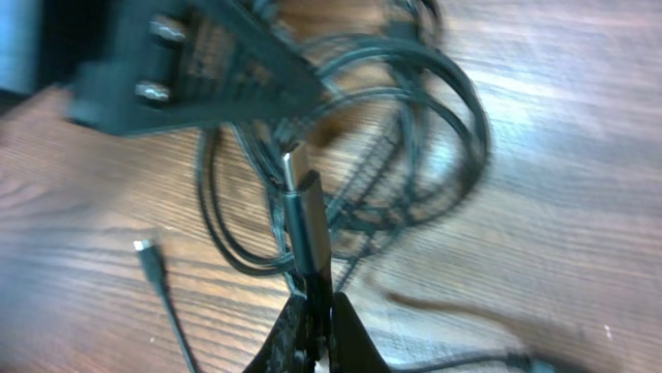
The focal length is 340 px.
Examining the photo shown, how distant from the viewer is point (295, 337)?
65 mm

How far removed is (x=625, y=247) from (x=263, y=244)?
18.6 cm

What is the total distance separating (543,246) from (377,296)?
8.7 cm

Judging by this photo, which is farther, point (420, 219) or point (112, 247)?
point (112, 247)

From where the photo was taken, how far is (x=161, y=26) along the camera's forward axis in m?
0.101

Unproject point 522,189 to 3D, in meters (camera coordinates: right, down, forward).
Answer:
(0.095, 0.002, 0.163)

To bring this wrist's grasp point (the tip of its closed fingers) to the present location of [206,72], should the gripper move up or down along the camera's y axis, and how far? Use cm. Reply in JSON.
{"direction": "up", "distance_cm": 7.5}

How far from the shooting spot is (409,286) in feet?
0.595

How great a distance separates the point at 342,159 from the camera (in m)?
0.194

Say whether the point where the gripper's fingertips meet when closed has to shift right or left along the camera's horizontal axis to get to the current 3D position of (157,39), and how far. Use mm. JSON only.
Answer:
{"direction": "left", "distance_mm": 53}

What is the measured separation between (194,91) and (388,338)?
0.516 ft

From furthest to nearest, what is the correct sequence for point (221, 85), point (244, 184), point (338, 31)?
point (244, 184)
point (338, 31)
point (221, 85)

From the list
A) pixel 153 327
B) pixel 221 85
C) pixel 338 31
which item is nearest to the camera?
pixel 221 85

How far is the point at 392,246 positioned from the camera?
0.606 feet

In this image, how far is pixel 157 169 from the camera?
243mm

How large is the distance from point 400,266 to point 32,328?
1.078 ft

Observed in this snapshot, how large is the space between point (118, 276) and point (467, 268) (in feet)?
0.818

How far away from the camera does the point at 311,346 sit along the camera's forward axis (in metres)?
0.065

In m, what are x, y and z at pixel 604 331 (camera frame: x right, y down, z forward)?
(0.126, 0.066, 0.151)

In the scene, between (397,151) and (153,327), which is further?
(153,327)

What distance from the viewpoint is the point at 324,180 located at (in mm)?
198

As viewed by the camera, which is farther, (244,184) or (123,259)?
(123,259)

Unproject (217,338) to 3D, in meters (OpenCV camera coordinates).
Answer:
(-0.074, 0.103, 0.224)

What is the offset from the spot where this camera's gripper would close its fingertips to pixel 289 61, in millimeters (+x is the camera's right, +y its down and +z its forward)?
(-14, -80, 30)

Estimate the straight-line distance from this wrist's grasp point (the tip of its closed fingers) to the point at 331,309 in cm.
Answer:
1.5

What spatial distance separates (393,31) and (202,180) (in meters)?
0.153

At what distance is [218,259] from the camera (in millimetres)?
224
